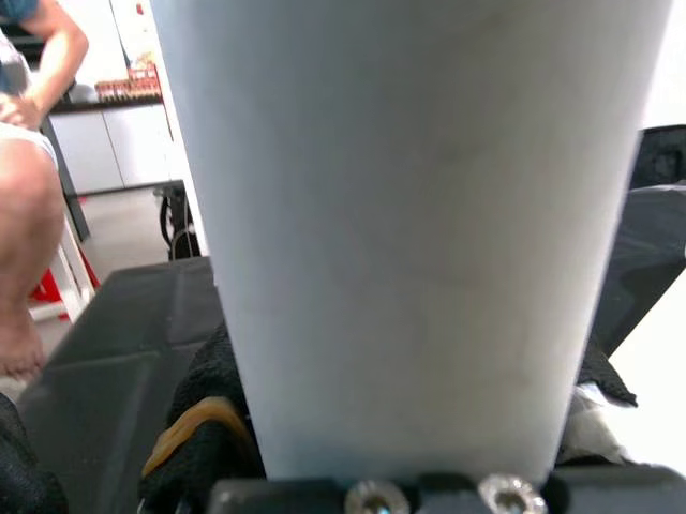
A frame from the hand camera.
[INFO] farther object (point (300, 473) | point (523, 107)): point (300, 473)
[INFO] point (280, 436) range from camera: 2.6 inches
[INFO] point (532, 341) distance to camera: 2.3 inches
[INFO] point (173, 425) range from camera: 2.5 inches
